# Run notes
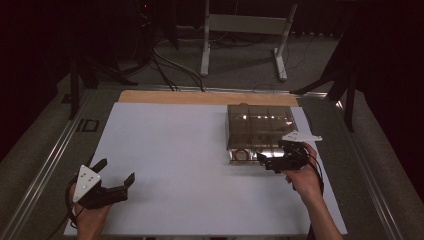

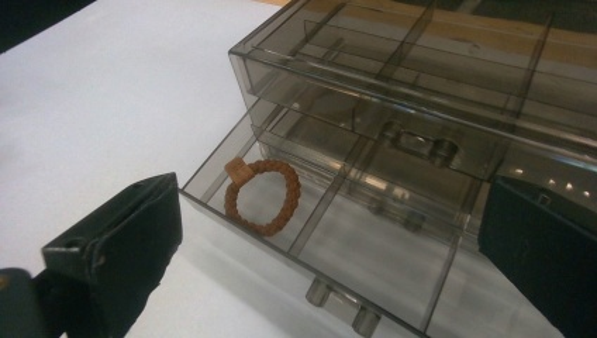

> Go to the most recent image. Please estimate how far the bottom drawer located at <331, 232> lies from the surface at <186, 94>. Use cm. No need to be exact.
22
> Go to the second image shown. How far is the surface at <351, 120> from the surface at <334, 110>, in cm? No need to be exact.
1
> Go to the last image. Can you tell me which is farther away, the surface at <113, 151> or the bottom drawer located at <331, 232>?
surface at <113, 151>
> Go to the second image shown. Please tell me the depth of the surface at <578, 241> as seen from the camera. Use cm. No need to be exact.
6
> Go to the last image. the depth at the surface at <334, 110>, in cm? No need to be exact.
17
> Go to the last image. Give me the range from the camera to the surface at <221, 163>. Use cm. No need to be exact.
20
